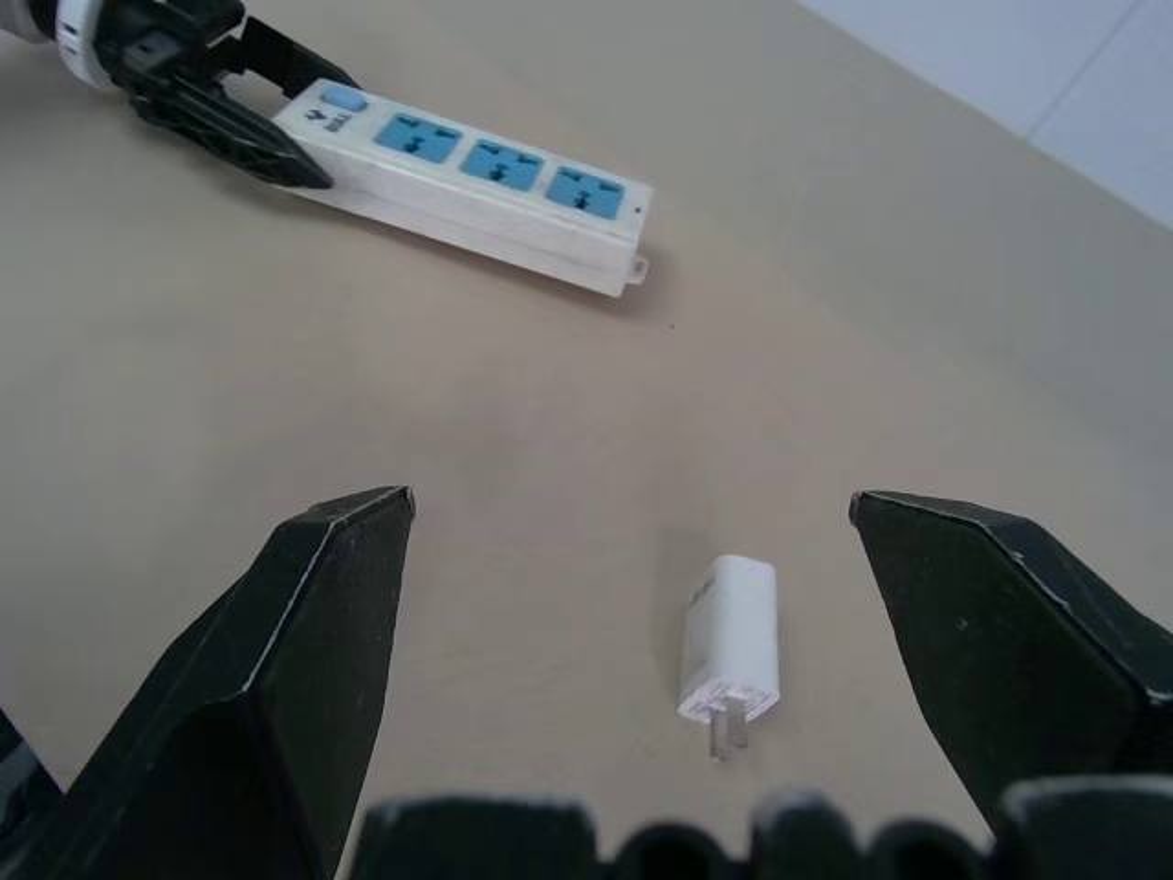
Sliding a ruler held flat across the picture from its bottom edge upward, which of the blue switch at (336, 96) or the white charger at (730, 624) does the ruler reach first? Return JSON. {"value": "the white charger"}
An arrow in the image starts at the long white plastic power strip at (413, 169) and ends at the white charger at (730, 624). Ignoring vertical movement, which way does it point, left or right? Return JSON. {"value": "right"}
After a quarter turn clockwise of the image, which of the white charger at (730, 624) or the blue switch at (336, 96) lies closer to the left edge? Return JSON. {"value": "the white charger"}
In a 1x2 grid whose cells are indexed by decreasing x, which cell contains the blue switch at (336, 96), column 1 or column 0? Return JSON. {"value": "column 1"}
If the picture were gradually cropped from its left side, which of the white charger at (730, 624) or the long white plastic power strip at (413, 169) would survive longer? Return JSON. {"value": "the white charger"}
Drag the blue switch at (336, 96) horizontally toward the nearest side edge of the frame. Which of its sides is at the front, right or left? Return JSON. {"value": "left"}
